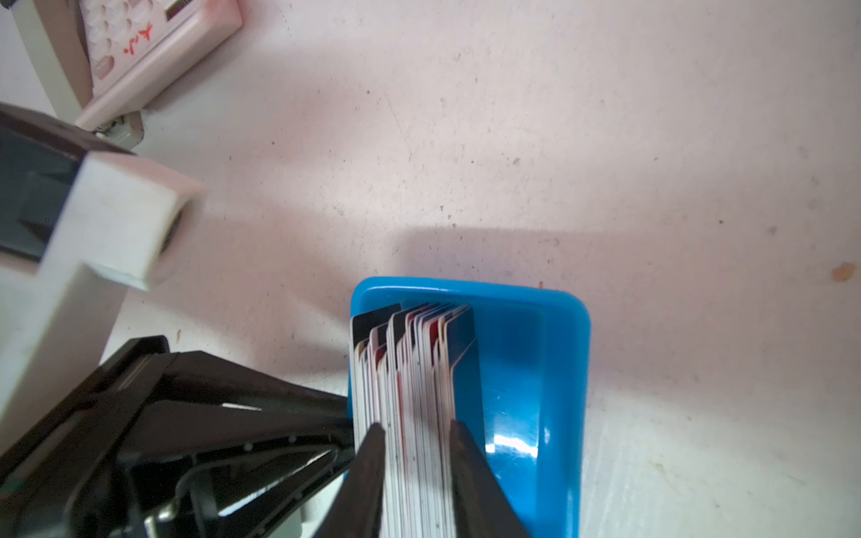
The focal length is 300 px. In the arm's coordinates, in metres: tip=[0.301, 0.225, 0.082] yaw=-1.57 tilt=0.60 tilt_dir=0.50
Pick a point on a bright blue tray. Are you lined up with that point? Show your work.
Bright blue tray: at (536, 354)
Where the gripper would land, going straight down: (412, 435)
Gap right in the image ≈ 0.042 m
Gap up in the image ≈ 0.015 m
Image right, in the arm's axes = (cos(yaw), sin(yaw)) = (cos(-1.57), sin(-1.57)) = (0.001, -1.000)
Image up, in the arm's axes = (-sin(yaw), cos(yaw)) = (1.000, 0.001)
Move = gap right * image right + gap up * image up = 0.042 * (0.001, -1.000) + 0.015 * (1.000, 0.001) = (0.015, -0.042) m
New position = tip + move = (0.301, 0.225) + (0.015, -0.042) = (0.316, 0.183) m
Distance to move = sqrt(0.015^2 + (-0.042)^2) = 0.045 m
Lined up (within 0.02 m)? 0.045 >= 0.02, so no
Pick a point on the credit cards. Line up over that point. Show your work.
Credit cards: at (419, 354)
Where the gripper would land, going straight down: (412, 435)
Gap right in the image ≈ 0.003 m
Gap up in the image ≈ 0.025 m
Image right, in the arm's axes = (cos(yaw), sin(yaw)) = (cos(-1.57), sin(-1.57)) = (0.001, -1.000)
Image up, in the arm's axes = (-sin(yaw), cos(yaw)) = (1.000, 0.001)
Move = gap right * image right + gap up * image up = 0.003 * (0.001, -1.000) + 0.025 * (1.000, 0.001) = (0.025, -0.003) m
New position = tip + move = (0.301, 0.225) + (0.025, -0.003) = (0.326, 0.222) m
Distance to move = sqrt(0.025^2 + (-0.003)^2) = 0.025 m
Lined up before moving (within 0.02 m)? 0.025 >= 0.02, so no
